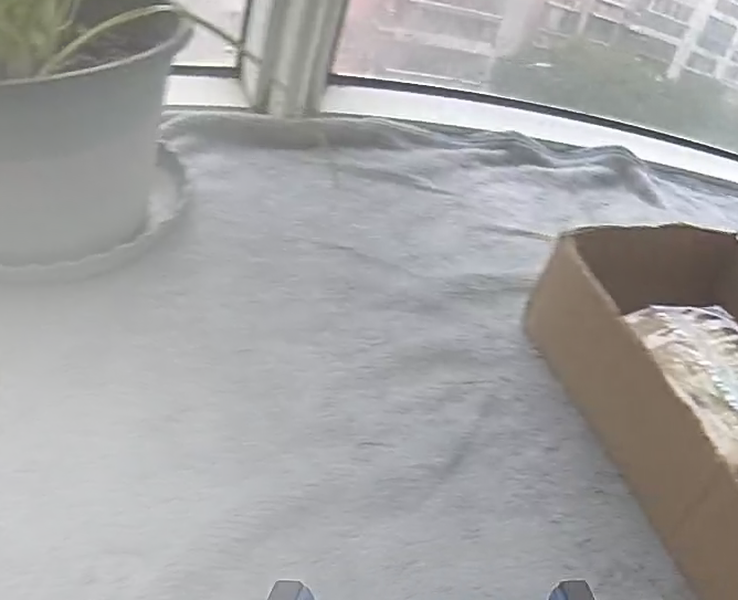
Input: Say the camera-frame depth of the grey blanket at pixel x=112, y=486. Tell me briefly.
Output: Close to 0.244 meters.
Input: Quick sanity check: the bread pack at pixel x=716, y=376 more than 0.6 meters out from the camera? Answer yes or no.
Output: No.
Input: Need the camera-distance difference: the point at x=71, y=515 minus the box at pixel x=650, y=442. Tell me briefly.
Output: -0.046 meters.
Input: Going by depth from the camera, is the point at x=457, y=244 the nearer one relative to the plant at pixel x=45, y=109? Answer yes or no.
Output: No.
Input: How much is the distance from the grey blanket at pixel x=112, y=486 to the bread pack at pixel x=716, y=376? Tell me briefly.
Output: Straight line: 0.281 meters.
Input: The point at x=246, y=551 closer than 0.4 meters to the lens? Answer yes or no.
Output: Yes.
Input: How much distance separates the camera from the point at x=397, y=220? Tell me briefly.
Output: That's 0.424 meters.
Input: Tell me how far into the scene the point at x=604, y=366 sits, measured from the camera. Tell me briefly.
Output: The camera is 0.302 meters from the point at x=604, y=366.
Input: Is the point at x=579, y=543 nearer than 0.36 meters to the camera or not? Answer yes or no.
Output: Yes.
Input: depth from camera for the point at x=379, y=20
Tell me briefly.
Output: It's 0.498 meters away.
